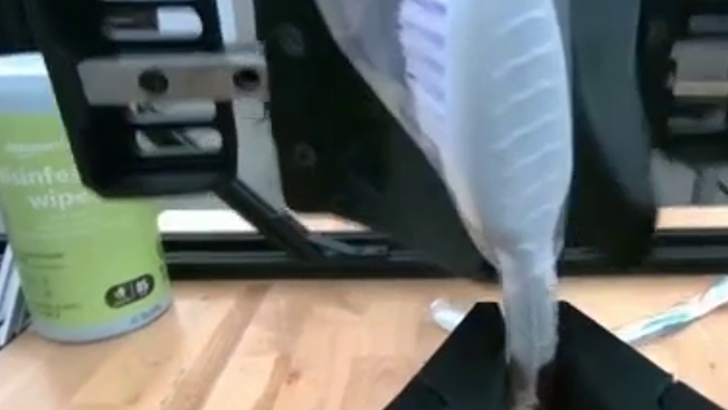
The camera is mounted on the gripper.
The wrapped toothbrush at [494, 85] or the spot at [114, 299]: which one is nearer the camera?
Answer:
wrapped toothbrush at [494, 85]
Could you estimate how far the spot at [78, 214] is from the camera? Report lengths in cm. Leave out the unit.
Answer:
48.4
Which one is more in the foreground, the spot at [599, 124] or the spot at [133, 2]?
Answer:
spot at [599, 124]
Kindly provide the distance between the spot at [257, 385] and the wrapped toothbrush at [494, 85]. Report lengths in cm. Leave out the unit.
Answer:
41.3
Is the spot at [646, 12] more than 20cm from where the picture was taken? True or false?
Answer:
false
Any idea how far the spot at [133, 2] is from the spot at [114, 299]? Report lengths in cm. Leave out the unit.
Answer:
40.7
